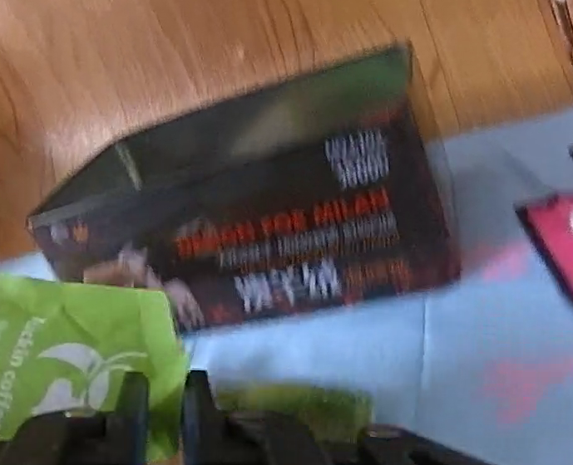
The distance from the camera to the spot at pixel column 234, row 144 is 38.4 centimetres.
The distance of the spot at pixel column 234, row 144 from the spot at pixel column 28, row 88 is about 24.7 centimetres.
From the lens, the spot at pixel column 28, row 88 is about 51.4 centimetres away.
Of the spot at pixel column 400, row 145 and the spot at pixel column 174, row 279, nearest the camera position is the spot at pixel column 400, row 145.
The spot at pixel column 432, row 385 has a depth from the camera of 22.0 centimetres.
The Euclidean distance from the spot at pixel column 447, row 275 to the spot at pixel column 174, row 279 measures 12.7 centimetres.
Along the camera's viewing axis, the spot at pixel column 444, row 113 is 43.9 centimetres out.
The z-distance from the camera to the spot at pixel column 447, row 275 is 26.3 centimetres.
